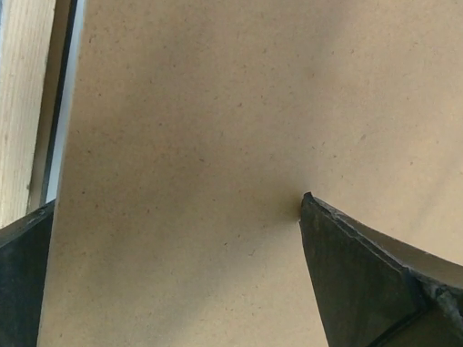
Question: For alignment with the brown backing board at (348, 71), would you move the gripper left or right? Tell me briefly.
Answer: That's right.

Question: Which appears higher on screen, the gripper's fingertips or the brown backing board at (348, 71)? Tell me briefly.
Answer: The brown backing board at (348, 71) is higher in the image.

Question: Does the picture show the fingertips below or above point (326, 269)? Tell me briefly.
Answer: In the picture, the fingertips are above point (326, 269).

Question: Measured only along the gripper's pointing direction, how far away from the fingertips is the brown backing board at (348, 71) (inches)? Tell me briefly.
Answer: Estimated 1.5 in.

